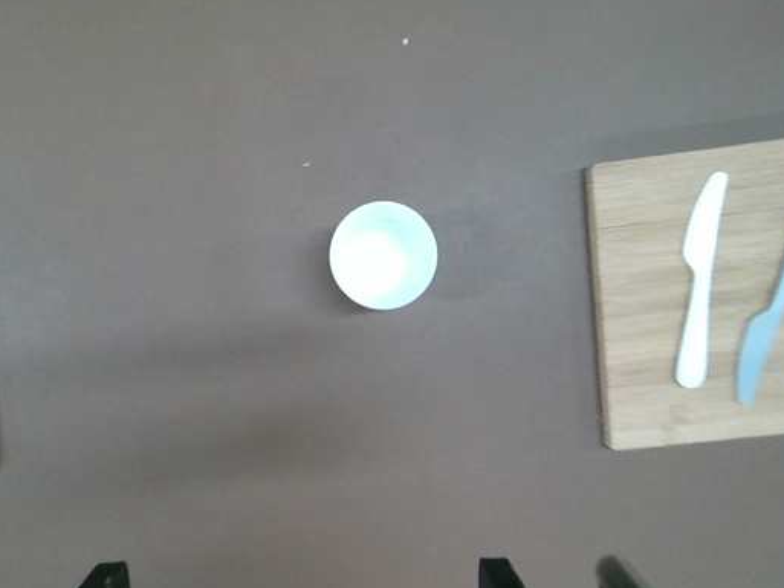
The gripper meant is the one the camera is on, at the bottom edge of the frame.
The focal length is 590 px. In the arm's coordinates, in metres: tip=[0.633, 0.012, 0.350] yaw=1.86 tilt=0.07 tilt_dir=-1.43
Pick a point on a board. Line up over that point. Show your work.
Board: pixel (644, 306)
Where the gripper would land: (354, 379)
Error right in the image ≈ 0.241 m
Error up in the image ≈ 0.061 m
Image right, in the arm's axes = (cos(yaw), sin(yaw)) = (cos(1.86), sin(1.86)) = (-0.285, 0.958)
Image up, in the arm's axes = (-sin(yaw), cos(yaw)) = (-0.958, -0.285)
Move = error right × image right + error up × image up = 0.241 × (-0.285, 0.958) + 0.061 × (-0.958, -0.285) = (-0.127, 0.213) m
New position = tip + move = (0.633, 0.012) + (-0.127, 0.213) = (0.506, 0.225) m
Distance to move = √((-0.127)² + 0.213²) = 0.248 m
Lined up to begin with (within 0.02 m)? 0.248 ≥ 0.02, so no
